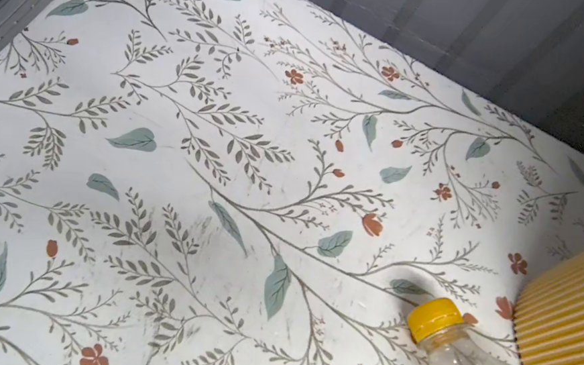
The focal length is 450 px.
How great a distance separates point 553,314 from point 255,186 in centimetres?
20.1

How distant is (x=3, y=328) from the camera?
8.26 inches

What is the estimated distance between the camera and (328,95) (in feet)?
1.241

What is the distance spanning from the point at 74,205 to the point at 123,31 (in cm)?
14.3

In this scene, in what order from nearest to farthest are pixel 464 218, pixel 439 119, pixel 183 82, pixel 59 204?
pixel 59 204
pixel 183 82
pixel 464 218
pixel 439 119

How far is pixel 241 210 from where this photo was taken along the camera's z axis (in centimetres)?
29.7

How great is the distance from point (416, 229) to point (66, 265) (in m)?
0.241

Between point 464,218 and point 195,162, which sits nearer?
point 195,162

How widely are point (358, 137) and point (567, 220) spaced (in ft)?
0.606

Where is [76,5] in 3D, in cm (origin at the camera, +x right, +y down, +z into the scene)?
(-16.4, -12.6, 32.9)

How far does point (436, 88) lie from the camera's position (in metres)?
0.430

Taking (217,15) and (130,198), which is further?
(217,15)

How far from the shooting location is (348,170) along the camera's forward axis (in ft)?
1.140

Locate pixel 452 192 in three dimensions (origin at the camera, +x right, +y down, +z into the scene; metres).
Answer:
(0.121, 0.008, 0.376)

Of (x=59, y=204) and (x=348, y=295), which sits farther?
(x=348, y=295)

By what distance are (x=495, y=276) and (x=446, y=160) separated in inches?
3.61

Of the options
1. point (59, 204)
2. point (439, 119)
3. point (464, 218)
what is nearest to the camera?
point (59, 204)

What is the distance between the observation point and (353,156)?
1.168ft

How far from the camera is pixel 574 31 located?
1.363 feet

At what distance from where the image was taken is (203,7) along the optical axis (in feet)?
1.230

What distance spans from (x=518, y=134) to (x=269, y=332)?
0.297 metres

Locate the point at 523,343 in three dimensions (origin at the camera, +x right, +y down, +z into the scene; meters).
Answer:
(0.151, 0.101, 0.326)

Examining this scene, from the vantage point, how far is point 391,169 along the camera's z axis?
36.4 cm
